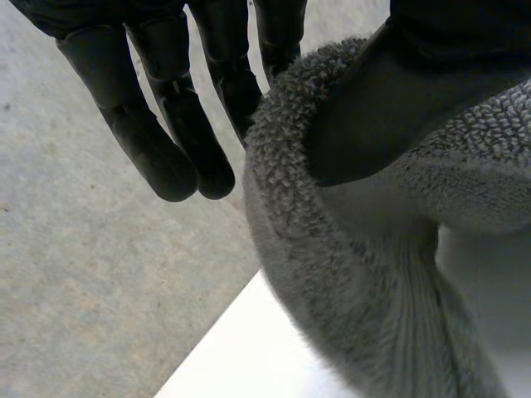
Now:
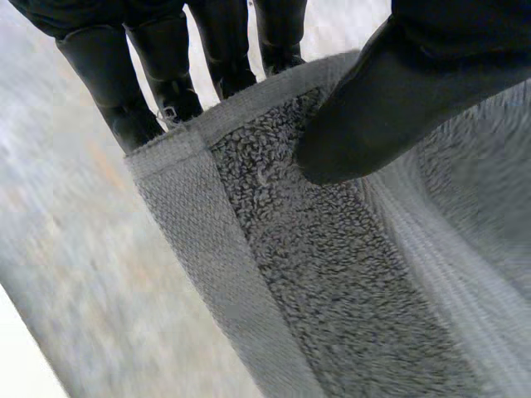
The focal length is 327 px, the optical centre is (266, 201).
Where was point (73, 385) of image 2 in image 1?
out of view
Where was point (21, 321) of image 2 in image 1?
out of view
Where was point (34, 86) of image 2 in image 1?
out of view
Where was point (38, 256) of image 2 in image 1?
out of view
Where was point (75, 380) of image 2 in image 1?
out of view
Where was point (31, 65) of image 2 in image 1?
out of view
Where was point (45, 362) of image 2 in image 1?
out of view
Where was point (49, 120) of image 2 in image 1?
out of view
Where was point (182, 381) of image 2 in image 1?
out of view
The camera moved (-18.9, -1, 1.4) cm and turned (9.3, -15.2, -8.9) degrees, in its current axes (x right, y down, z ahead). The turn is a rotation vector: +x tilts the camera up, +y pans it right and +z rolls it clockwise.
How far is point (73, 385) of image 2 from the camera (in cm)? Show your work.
Match in image 1: out of view, so can't triangulate
Depth by eye: about 47.8 cm
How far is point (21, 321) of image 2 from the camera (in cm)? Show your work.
Match in image 1: out of view, so can't triangulate
Depth by eye: about 47.9 cm
